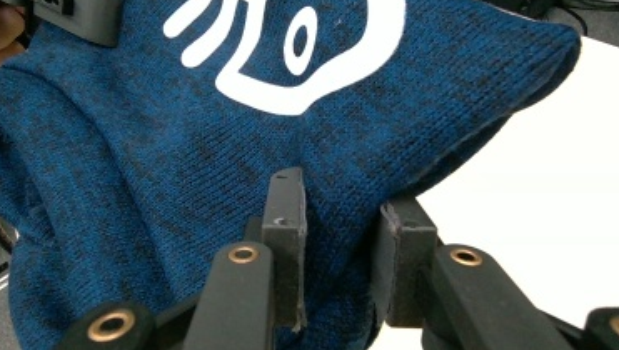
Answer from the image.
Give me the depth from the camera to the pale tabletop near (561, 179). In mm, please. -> 300
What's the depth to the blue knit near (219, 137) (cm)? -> 11.8
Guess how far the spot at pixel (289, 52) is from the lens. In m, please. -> 0.114
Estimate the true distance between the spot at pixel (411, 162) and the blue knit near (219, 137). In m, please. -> 0.065
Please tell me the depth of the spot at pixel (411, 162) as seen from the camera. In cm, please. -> 8.1
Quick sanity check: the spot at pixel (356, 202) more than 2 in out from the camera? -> yes
